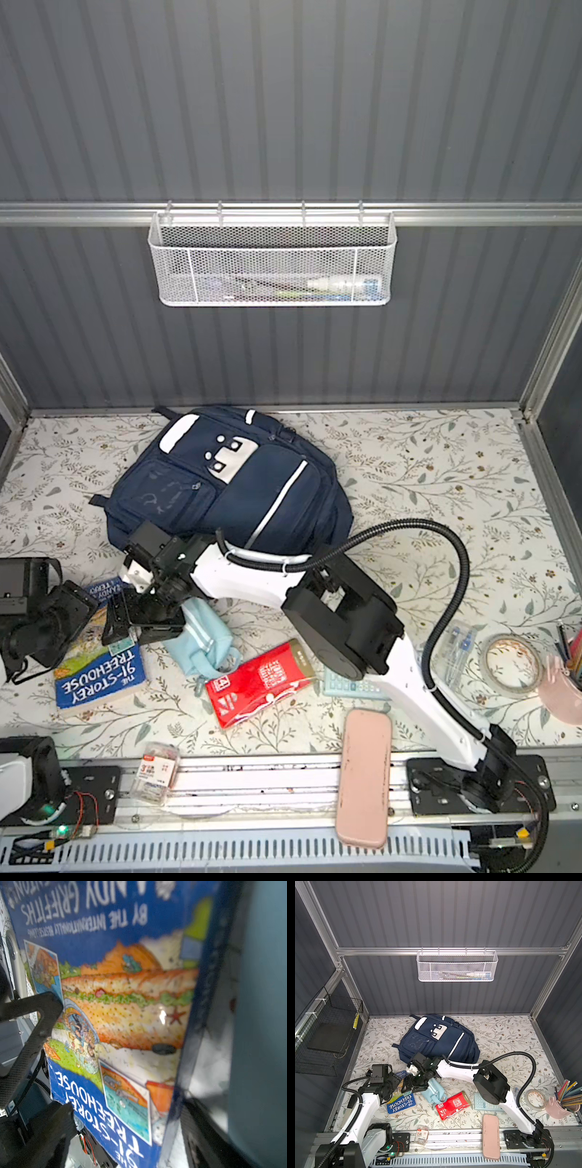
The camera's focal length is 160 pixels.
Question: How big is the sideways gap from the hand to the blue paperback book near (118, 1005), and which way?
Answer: 0.3 centimetres to the left

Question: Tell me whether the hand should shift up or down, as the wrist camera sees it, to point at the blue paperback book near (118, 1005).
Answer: up

